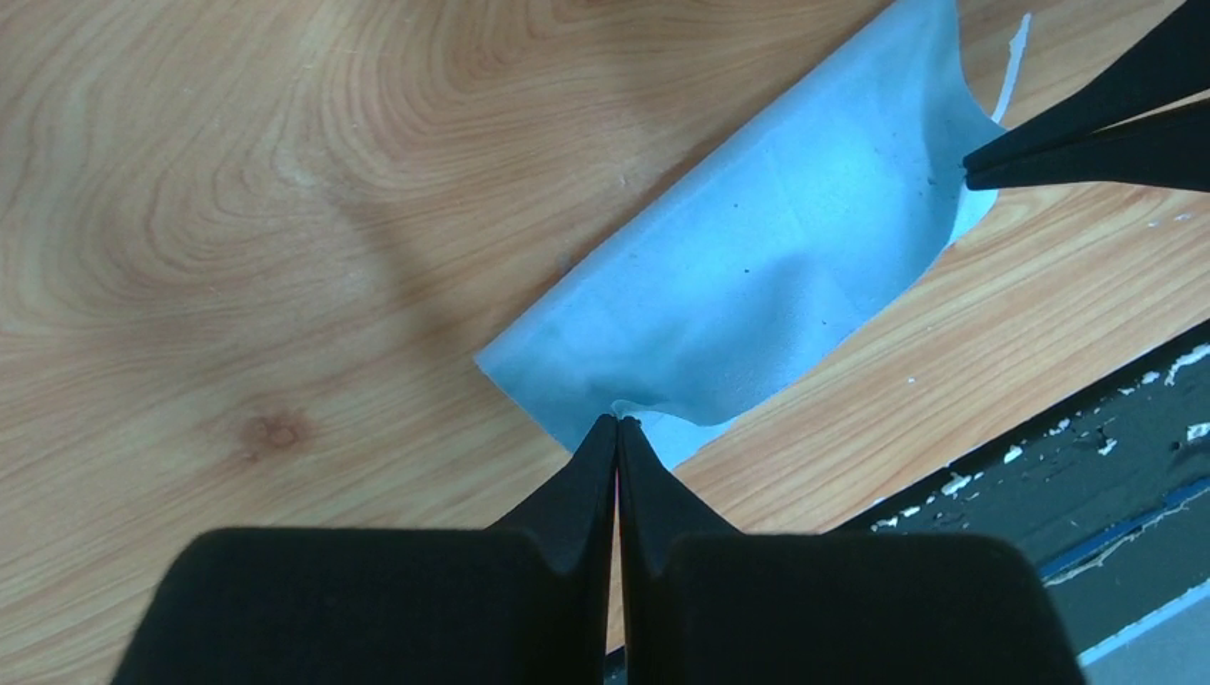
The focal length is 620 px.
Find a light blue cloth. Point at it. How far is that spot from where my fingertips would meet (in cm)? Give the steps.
Where the fingertips would meet: pixel (612, 425), depth ≈ 14.9 cm
Light blue cloth: pixel (804, 224), depth ≈ 16.1 cm
Ahead = object depth - fingertip depth = 16.1 - 14.9 = 1.2 cm
Right of the fingertips ≈ 5.0 cm
Down from the fingertips ≈ -5.1 cm
Straight-line distance = √(ahead² + right² + down²) = √(1.2² + 5.0² + (-5.1)²) = 7.2 cm
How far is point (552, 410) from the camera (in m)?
0.160
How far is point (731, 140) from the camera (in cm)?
14.5
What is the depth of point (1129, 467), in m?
0.229
